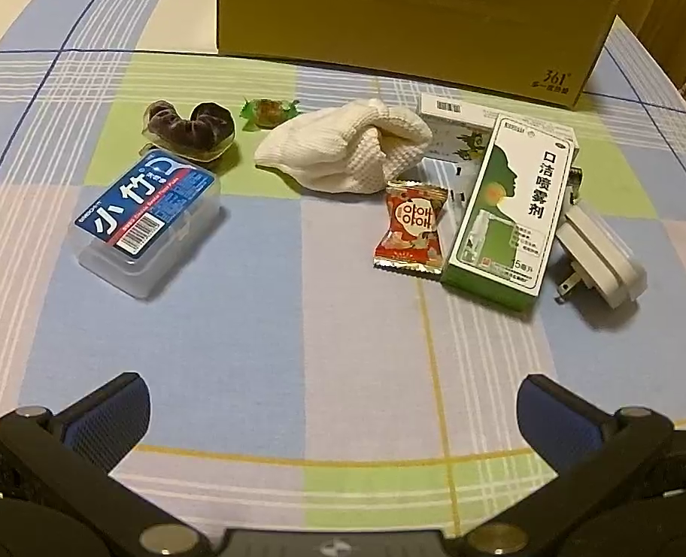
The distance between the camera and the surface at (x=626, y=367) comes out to 12.6 inches.
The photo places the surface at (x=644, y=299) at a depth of 14.0 inches.
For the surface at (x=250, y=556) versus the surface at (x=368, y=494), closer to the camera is the surface at (x=250, y=556).
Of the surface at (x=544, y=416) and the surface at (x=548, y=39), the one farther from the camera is the surface at (x=548, y=39).
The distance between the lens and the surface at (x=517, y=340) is 12.6 inches.
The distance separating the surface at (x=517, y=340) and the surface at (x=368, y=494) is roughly 5.1 inches.
